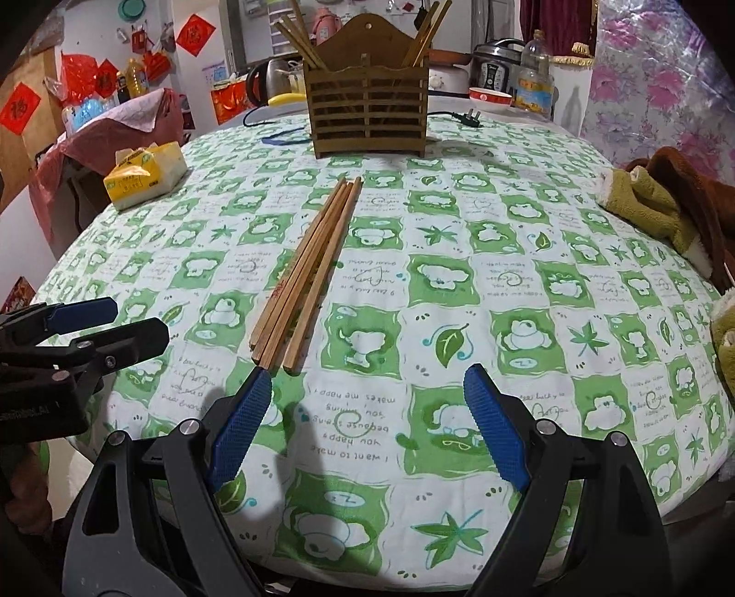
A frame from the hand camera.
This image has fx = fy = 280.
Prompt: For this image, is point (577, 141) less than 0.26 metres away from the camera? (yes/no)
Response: No.

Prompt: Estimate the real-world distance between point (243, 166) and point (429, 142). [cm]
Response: 26.2 centimetres.

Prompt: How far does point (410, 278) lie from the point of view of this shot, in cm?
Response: 17.7 centimetres.

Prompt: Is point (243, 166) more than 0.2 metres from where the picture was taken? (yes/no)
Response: Yes.

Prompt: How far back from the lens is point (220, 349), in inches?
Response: 5.8 inches.

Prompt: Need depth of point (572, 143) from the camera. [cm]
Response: 40.7 centimetres.

